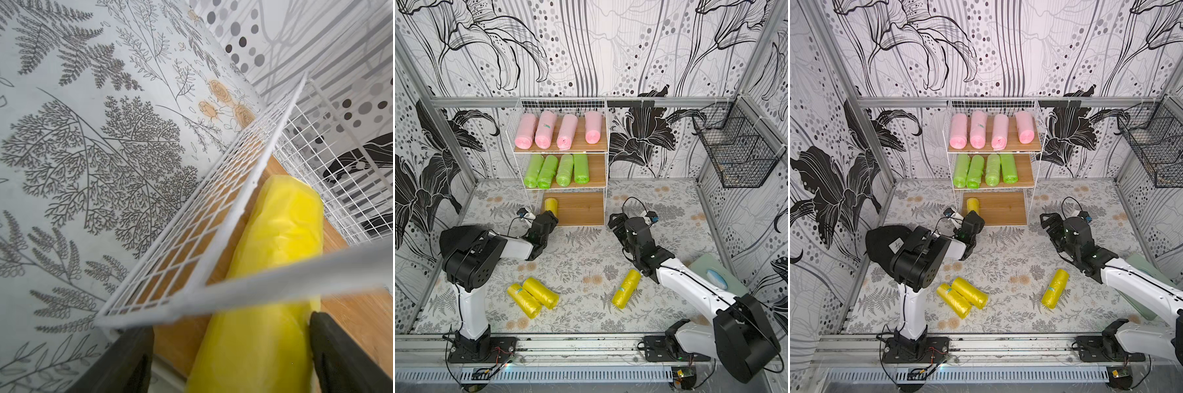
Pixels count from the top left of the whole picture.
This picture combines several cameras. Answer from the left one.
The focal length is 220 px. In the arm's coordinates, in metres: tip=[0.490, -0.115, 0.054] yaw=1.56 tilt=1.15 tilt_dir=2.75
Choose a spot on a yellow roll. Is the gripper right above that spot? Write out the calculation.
Yellow roll: pixel (282, 230)
Where the gripper would land: (229, 323)
Gap right in the image ≈ 0.024 m
Gap up in the image ≈ 0.041 m
Image right, in the arm's axes = (cos(yaw), sin(yaw)) = (cos(1.56), sin(1.56)) = (0.011, 1.000)
Image up, in the arm's axes = (-sin(yaw), cos(yaw)) = (-1.000, 0.011)
Move = gap right × image right + gap up × image up = 0.024 × (0.011, 1.000) + 0.041 × (-1.000, 0.011) = (-0.041, 0.024) m
Goal = tip + move = (0.490, -0.115) + (-0.041, 0.024) = (0.449, -0.091) m
Distance to move = √((-0.041)² + 0.024²) = 0.048 m
Lined up (within 0.02 m)? 0.048 ≥ 0.02, so no
